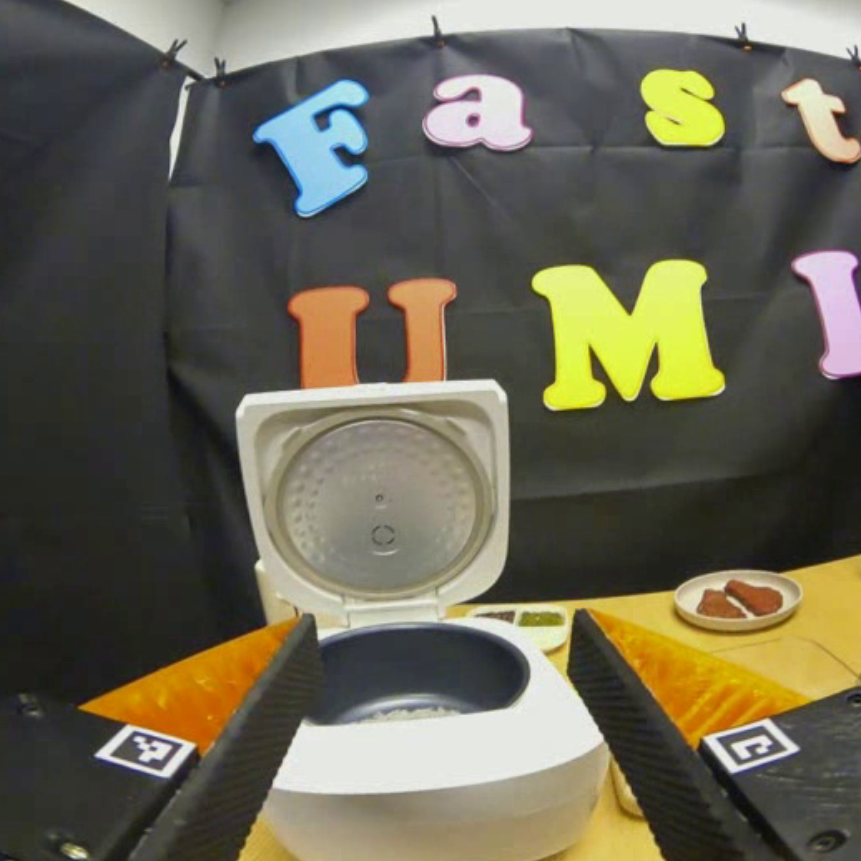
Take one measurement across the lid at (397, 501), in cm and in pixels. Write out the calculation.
Real size: about 22.1 cm
Endpoints: (250, 513), (507, 493)
Size in the image = sqrt((507 - 250)^2 + (513 - 493)^2) = 258 px
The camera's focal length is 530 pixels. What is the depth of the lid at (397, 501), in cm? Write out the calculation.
Depth = focal length * real size / size in the image = 530 * 22.1 / 258 = 45.4 cm
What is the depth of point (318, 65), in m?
1.003
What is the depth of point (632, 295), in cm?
93.2
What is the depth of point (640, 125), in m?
0.928
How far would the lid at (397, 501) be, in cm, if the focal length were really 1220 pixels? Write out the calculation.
Depth = focal length * real size / size in the image = 1220 * 22.1 / 258 = 104.5 cm
